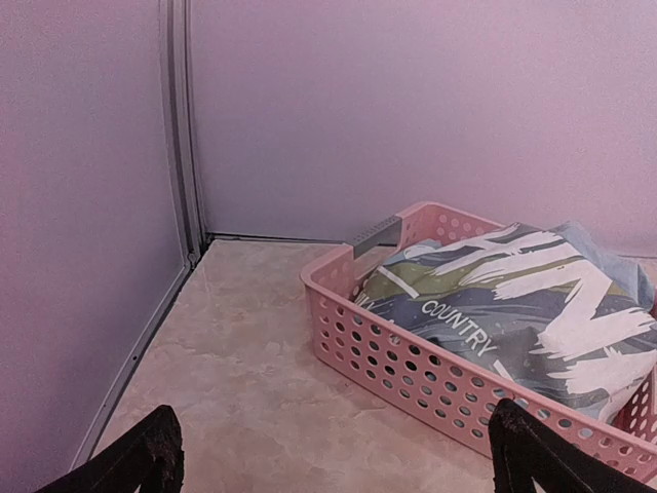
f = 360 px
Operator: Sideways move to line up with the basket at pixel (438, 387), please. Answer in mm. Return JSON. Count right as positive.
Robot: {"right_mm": 69}
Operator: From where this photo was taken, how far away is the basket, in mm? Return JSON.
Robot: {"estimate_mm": 214}
